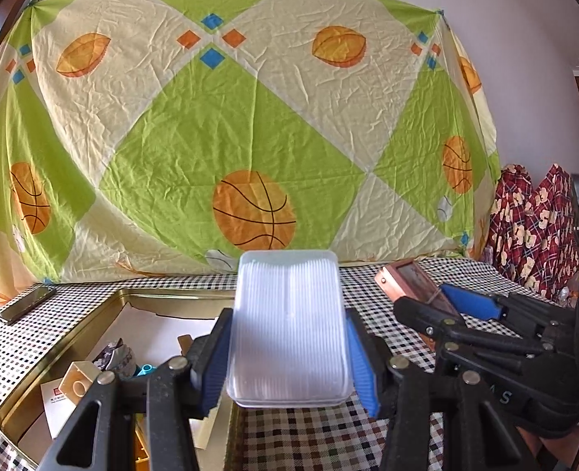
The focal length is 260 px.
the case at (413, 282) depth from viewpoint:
0.166 m.
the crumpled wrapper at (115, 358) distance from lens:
0.170 m.
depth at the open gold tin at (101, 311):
0.246 m.
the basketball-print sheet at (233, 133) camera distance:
0.419 m.
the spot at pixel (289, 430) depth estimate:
0.159 m.
